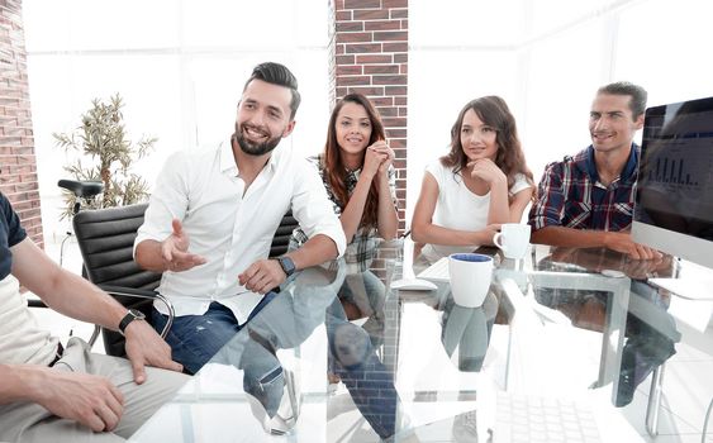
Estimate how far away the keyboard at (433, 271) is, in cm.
148.9
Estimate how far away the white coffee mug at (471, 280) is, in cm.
119.6
